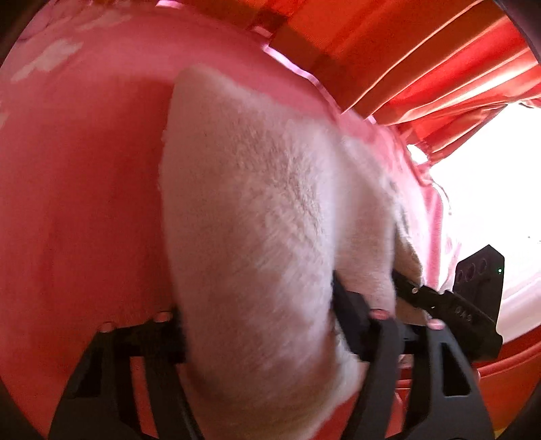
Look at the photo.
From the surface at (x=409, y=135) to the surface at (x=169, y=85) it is 90cm.
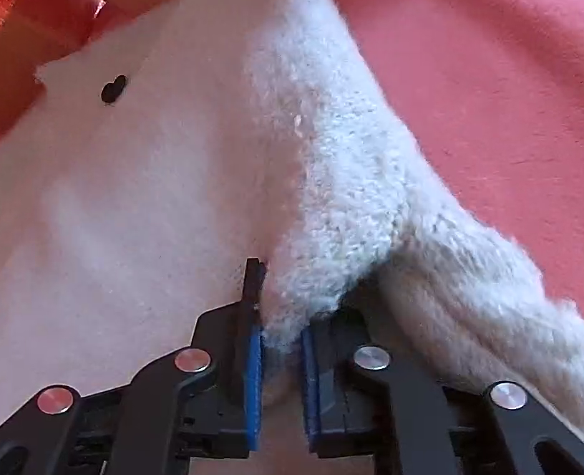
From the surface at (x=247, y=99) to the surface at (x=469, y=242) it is 9cm.
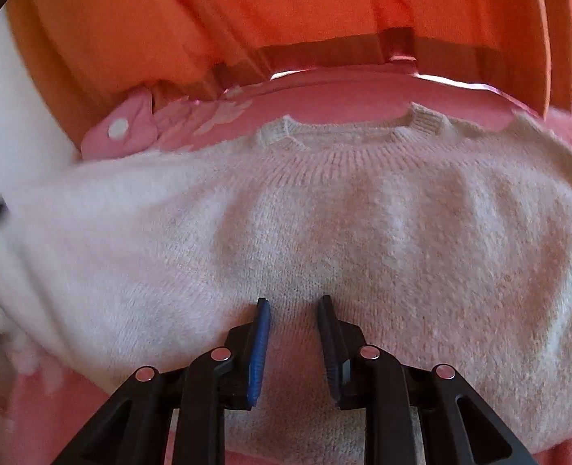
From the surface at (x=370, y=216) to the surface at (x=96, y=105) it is 67cm.
